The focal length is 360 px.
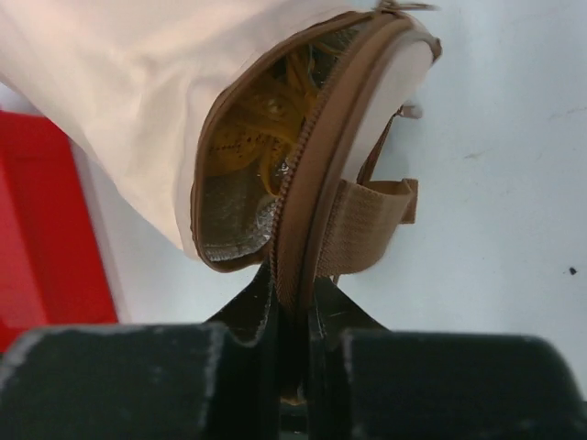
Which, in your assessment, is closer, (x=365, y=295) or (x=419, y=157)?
(x=419, y=157)

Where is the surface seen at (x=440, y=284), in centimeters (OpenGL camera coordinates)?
(10.2, -4.8, -25.2)

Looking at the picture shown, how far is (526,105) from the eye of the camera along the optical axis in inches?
8.29

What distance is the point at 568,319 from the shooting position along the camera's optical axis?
0.223m

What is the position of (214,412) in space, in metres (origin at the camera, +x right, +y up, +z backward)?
(-0.007, -0.017, -0.032)

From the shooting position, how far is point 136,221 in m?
0.367

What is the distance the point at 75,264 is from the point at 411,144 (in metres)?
0.322

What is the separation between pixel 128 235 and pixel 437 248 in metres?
0.297

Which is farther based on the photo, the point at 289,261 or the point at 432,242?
the point at 432,242

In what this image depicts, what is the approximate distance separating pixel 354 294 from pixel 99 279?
0.868 feet

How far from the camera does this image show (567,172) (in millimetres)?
210

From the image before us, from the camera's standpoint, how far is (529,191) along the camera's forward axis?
219 millimetres

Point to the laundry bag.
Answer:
(120, 82)

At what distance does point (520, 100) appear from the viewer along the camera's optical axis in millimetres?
211

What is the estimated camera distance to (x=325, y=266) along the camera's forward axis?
0.117 metres

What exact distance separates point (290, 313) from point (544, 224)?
19.9 centimetres

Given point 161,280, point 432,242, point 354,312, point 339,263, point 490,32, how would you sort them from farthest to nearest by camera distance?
point 161,280 > point 432,242 > point 490,32 > point 339,263 > point 354,312

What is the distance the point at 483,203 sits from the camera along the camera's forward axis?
231mm
